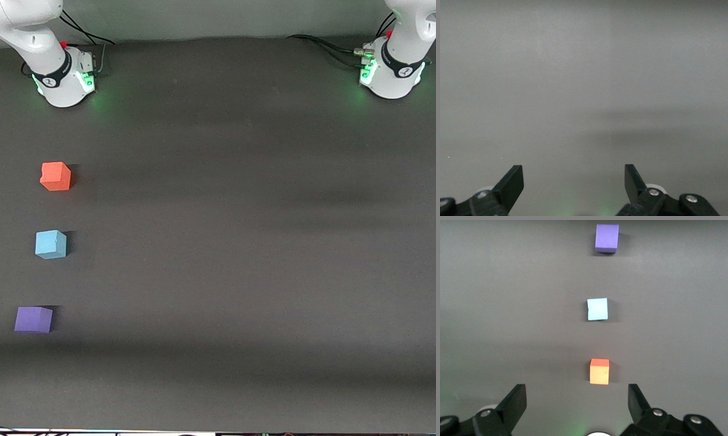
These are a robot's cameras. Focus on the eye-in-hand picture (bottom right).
To pick up the orange block near (600,371), how wide is it across?
2.4 inches.
From where this photo was taken, how far away is the blue block near (597,308)?
20.6 inches.
What distance is there between the purple block near (607,238) and the blue block near (597,308)?
7.8 inches.
